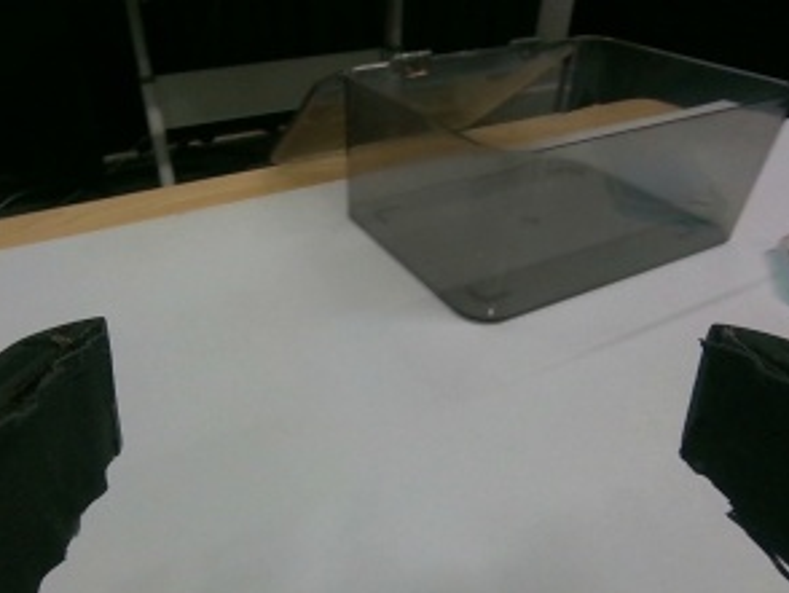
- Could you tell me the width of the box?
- about 25.8 cm
